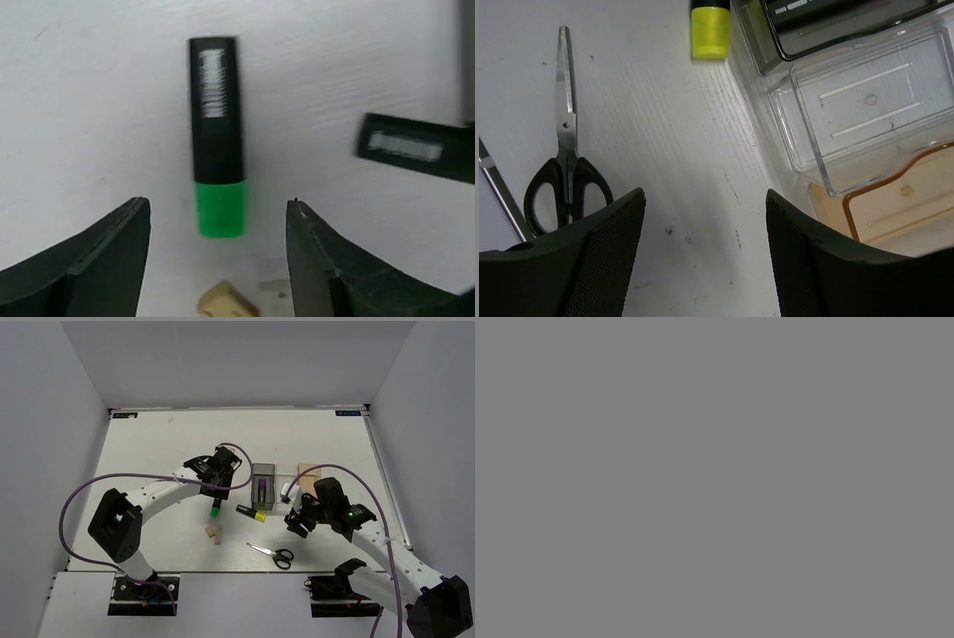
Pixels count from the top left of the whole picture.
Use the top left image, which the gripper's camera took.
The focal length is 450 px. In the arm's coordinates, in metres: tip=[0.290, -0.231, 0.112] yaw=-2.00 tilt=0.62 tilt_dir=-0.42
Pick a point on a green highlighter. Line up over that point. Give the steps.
Green highlighter: at (219, 149)
Where the gripper would land: (224, 151)
Error right in the picture ≈ -0.002 m
Error up in the picture ≈ 0.000 m
Picture right, in the arm's axes = (cos(yaw), sin(yaw)) = (cos(-2.00), sin(-2.00)) = (-0.416, -0.909)
Picture up, in the arm's axes = (-sin(yaw), cos(yaw)) = (0.909, -0.416)
Move = error right * picture right + error up * picture up = -0.002 * (-0.416, -0.909) + 0.000 * (0.909, -0.416) = (0.001, 0.002) m
Target = tip + move = (0.290, -0.231) + (0.001, 0.002) = (0.291, -0.229) m
Length of the move = sqrt(0.001^2 + 0.002^2) = 0.002 m
Lined up before the move (within 0.02 m)? 0.002 < 0.02, so yes
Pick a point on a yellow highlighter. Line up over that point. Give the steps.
Yellow highlighter: at (446, 152)
Where the gripper would land: (224, 151)
Error right in the picture ≈ 0.109 m
Error up in the picture ≈ 0.000 m
Picture right, in the arm's axes = (cos(yaw), sin(yaw)) = (cos(-2.00), sin(-2.00)) = (-0.416, -0.909)
Picture up, in the arm's axes = (-sin(yaw), cos(yaw)) = (0.909, -0.416)
Move = error right * picture right + error up * picture up = 0.109 * (-0.416, -0.909) + 0.000 * (0.909, -0.416) = (-0.045, -0.099) m
Target = tip + move = (0.290, -0.231) + (-0.045, -0.099) = (0.245, -0.330) m
Length of the move = sqrt((-0.045)^2 + (-0.099)^2) = 0.109 m
Lined up before the move (within 0.02 m)? 0.109 >= 0.02, so no
